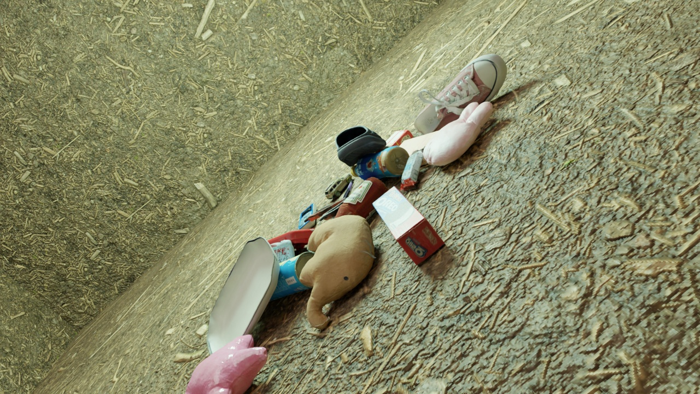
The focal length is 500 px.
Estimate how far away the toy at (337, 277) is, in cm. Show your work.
Edges: (371, 231), (306, 313)
True size parallel to the image plane ≈ 18.0 cm
Size in the image = √((371 - 306)² + (313 - 231)²) = 105 px
Depth = focal length · true size / size in the image = 500 · 18.0 / 105 = 85.7 cm
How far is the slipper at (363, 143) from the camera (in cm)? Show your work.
Edges: (338, 157), (379, 135)
True size parallel to the image plane ≈ 11.2 cm
Size in the image = √((379 - 338)² + (157 - 135)²) = 47 px
Depth = focal length · true size / size in the image = 500 · 11.2 / 47 = 119.1 cm
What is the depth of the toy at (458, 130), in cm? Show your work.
Edges: (426, 162), (492, 106)
True size parallel to the image plane ≈ 16.6 cm
Size in the image = √((492 - 426)² + (162 - 106)²) = 87 px
Depth = focal length · true size / size in the image = 500 · 16.6 / 87 = 95.4 cm
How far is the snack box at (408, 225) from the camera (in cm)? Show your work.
Edges: (382, 194), (431, 255)
True size parallel to the image plane ≈ 12.8 cm
Size in the image = √((431 - 382)² + (255 - 194)²) = 78 px
Depth = focal length · true size / size in the image = 500 · 12.8 / 78 = 82.1 cm
